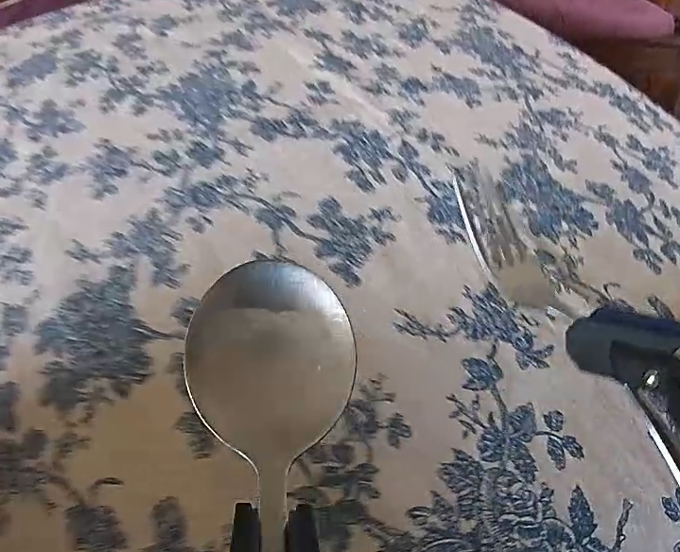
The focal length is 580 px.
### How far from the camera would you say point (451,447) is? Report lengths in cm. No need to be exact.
19

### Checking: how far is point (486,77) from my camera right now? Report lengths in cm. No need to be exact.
39

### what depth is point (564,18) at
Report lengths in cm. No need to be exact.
83

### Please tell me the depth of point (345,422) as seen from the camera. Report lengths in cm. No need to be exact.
19

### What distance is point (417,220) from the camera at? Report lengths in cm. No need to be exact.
27

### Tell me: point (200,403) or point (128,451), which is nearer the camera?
point (200,403)

